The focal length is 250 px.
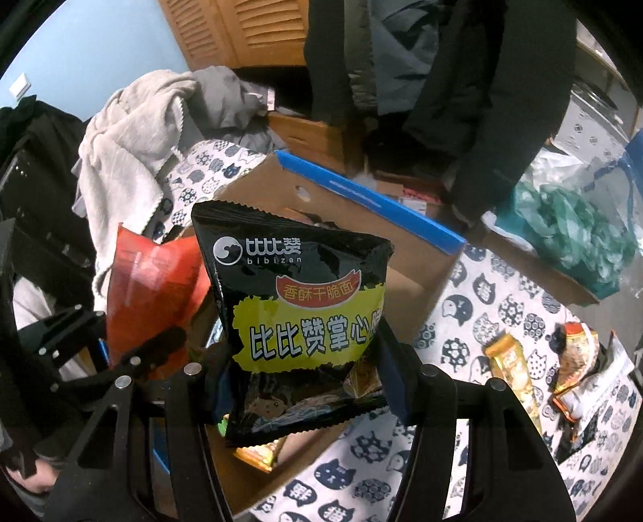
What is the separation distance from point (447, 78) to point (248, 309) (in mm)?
494

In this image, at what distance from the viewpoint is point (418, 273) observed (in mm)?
247

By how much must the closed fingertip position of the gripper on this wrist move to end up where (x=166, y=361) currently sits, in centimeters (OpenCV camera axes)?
(-9.7, 3.1, 0.5)

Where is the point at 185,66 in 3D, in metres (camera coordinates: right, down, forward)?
(-0.562, -0.862, 0.742)

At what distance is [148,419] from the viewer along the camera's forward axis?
0.059m

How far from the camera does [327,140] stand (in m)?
0.723

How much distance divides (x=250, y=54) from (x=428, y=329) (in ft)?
2.769

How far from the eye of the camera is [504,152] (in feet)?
0.806

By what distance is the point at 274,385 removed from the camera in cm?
8.5

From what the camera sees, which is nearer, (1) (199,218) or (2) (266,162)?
(1) (199,218)

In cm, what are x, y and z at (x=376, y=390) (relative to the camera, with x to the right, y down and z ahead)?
(2.9, 5.9, 9.7)

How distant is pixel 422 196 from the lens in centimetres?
63.1

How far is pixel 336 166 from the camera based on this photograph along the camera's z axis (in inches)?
31.16

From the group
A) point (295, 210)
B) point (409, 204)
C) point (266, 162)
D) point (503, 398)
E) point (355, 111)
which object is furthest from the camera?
point (409, 204)

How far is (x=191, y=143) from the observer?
0.474 metres

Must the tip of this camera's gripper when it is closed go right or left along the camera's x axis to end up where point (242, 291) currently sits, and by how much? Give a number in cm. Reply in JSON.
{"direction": "left", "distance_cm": 2.4}

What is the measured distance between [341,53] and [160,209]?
47.4 cm

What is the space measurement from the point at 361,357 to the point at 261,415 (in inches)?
1.90

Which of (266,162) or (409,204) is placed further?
(409,204)

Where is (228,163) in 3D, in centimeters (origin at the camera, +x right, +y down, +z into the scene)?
(-16.1, -18.8, 43.8)

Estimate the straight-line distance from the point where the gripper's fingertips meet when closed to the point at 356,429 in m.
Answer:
0.156

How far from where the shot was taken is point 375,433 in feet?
0.643

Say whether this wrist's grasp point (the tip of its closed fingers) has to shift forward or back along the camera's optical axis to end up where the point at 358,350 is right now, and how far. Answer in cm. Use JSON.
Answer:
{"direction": "back", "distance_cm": 3.4}

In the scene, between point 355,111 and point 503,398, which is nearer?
point 503,398

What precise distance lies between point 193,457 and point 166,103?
1.823 feet

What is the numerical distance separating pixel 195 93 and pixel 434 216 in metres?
0.744

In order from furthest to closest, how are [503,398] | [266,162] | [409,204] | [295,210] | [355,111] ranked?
[409,204] > [355,111] > [295,210] > [266,162] > [503,398]
